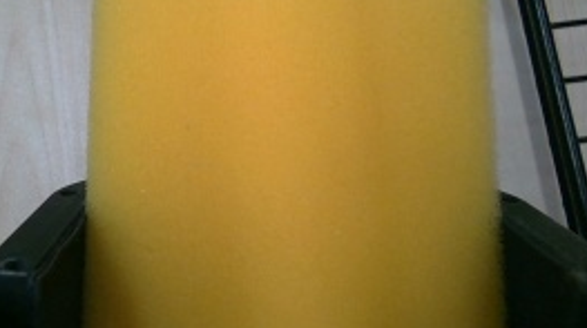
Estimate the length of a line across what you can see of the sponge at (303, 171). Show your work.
Physical size ≈ 6.0 cm
Opposite edges: (90, 171), (492, 171)
Size in pixels = 492 - 90 = 402 px
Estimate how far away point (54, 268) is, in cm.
6.4
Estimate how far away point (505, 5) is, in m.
0.177
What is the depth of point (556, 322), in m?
0.061
